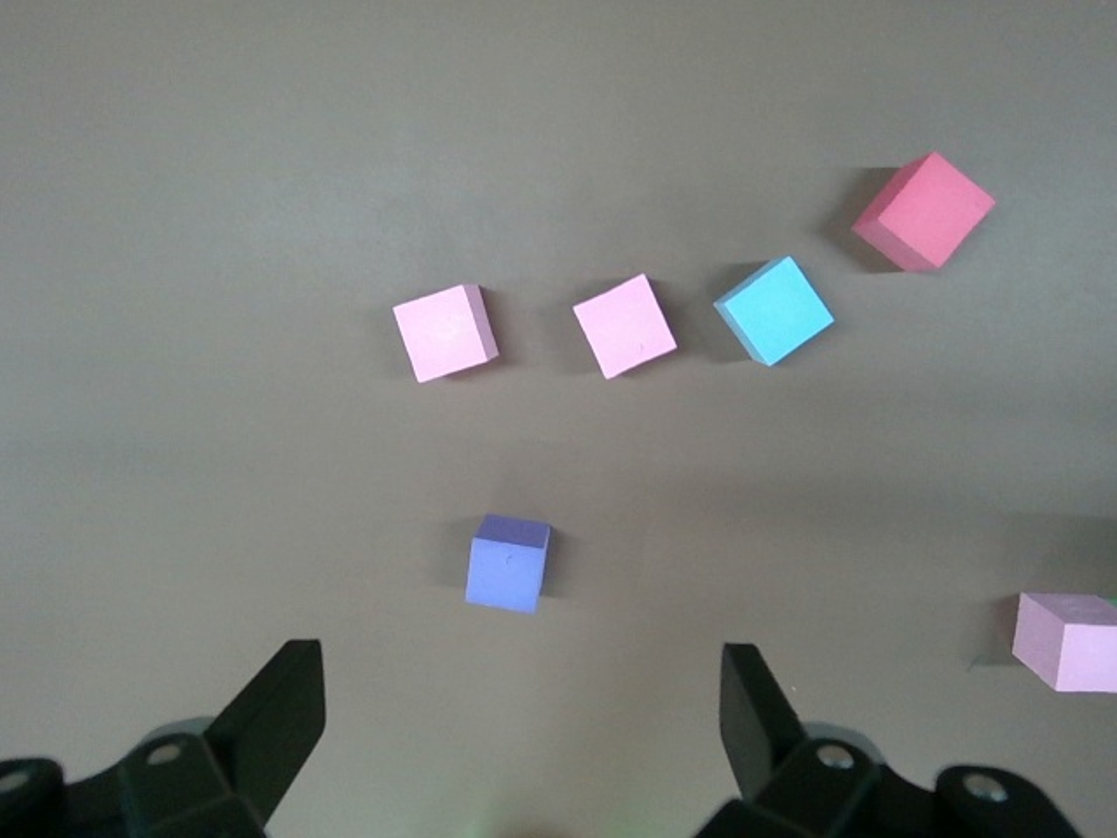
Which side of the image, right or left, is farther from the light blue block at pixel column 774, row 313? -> left
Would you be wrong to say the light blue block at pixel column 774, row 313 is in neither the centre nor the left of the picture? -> no
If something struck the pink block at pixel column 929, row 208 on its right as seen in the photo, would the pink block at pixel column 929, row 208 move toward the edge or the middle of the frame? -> the middle
